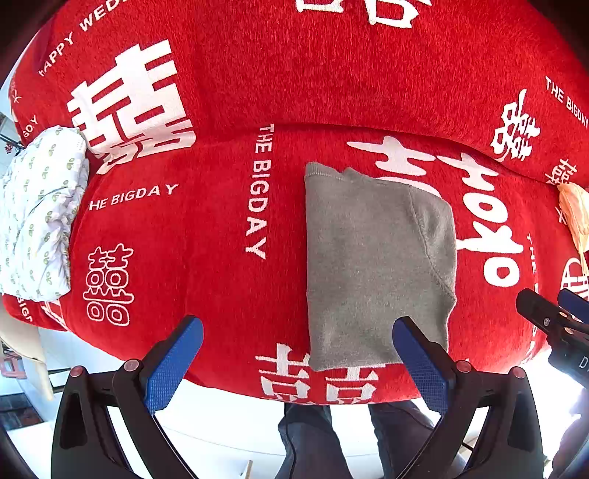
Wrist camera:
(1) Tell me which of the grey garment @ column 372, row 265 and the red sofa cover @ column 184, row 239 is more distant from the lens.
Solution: the red sofa cover
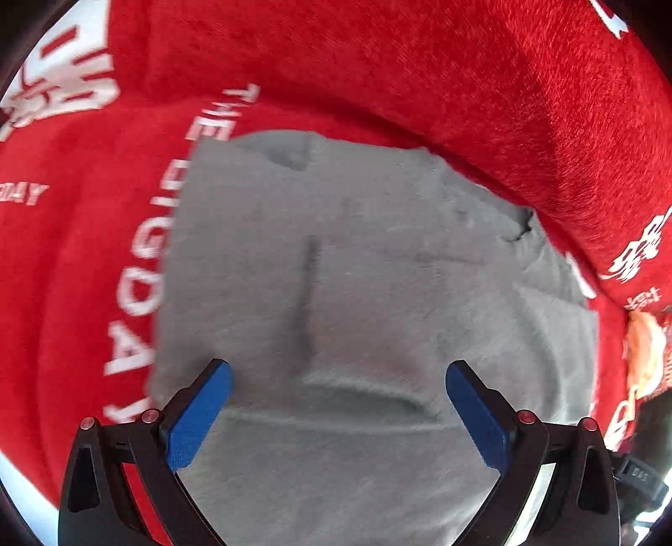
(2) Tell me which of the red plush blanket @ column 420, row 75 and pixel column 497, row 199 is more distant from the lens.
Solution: pixel column 497, row 199
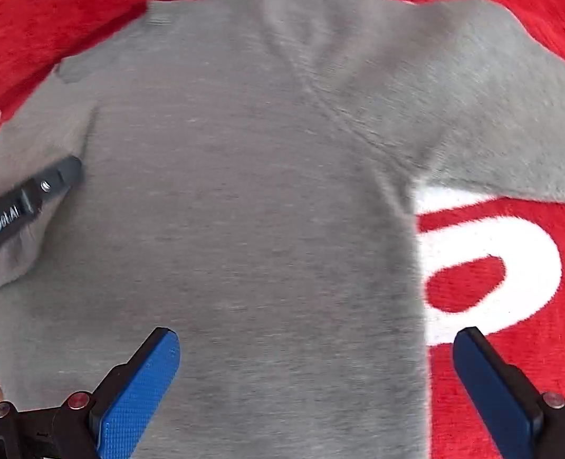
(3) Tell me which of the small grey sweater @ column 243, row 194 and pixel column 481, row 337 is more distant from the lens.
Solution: the small grey sweater @ column 243, row 194
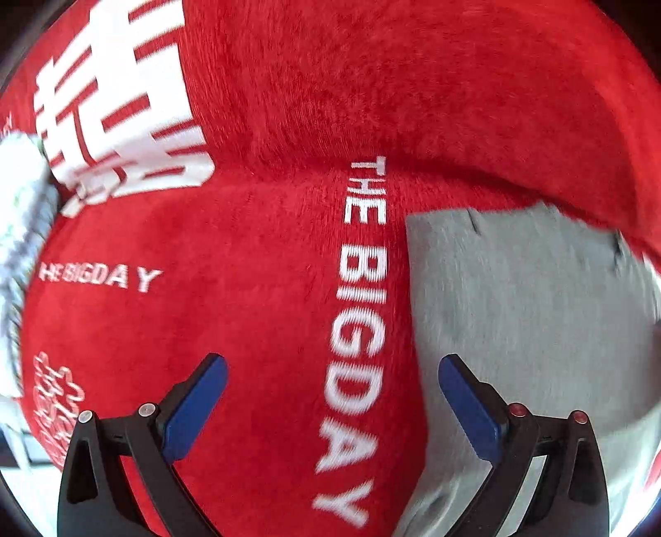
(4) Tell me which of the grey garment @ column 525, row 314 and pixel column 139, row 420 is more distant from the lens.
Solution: the grey garment @ column 525, row 314
